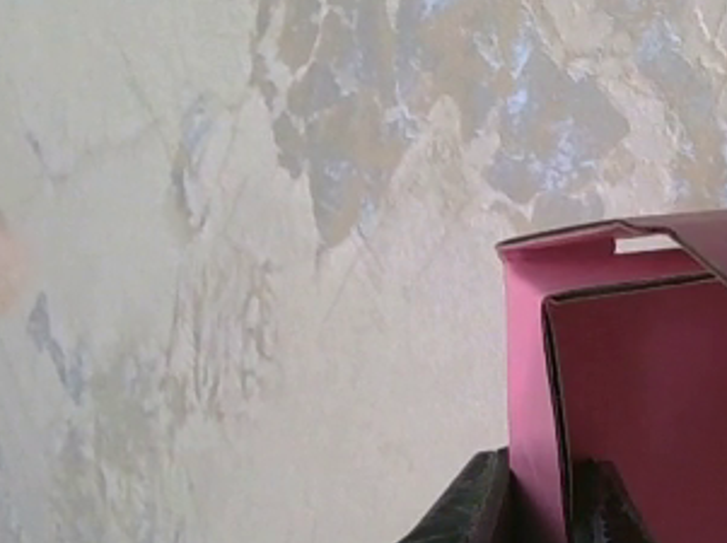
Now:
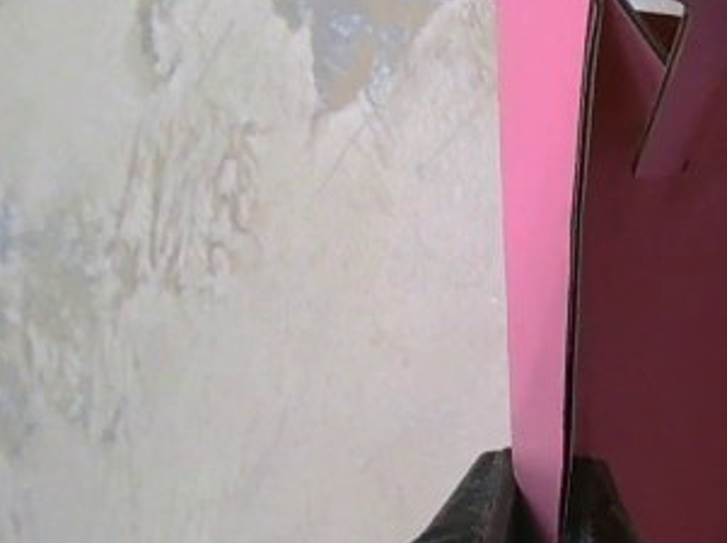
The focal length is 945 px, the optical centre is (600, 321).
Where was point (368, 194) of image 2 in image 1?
[366, 317]
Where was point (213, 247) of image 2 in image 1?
[245, 375]
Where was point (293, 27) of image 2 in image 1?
[294, 176]
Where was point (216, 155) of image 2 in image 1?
[242, 294]
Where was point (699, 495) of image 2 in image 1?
out of view
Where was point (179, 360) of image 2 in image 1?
[225, 481]
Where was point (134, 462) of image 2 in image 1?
out of view
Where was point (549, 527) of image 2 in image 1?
on the gripper
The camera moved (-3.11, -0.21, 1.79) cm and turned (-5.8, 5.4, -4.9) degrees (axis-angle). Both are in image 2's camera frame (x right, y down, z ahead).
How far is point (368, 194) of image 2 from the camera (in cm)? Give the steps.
Match in image 1: (366, 317)
Lens distortion: small
Corrected for the turn = (366, 317) rotated by (5.8, -5.4, 4.9) degrees = (272, 195)
Shift in x = 272 - 368 = -96 px
Pixels from centre = 272 - 600 = -328 px
Depth = (focal length * move right - pixels from centre * move ahead) / shift = (945 * (-3.11) - (-328) * 1.79) / (-96) = (-2938.95 - (-587.12)) / (-96) = -2351.83 / (-96) = 24.5 cm
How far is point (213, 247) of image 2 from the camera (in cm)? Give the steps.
Match in image 1: (245, 375)
Lens distortion: small
Corrected for the turn = (245, 375) rotated by (5.8, -5.4, 4.9) degrees = (140, 244)
Shift in x = 140 - 213 = -73 px
Pixels from centre = 140 - 600 = -460 px
Depth = (focal length * move right - pixels from centre * move ahead) / shift = (945 * (-3.11) - (-460) * 1.79) / (-73) = (-2938.95 - (-823.4)) / (-73) = -2115.55 / (-73) = 29.0 cm
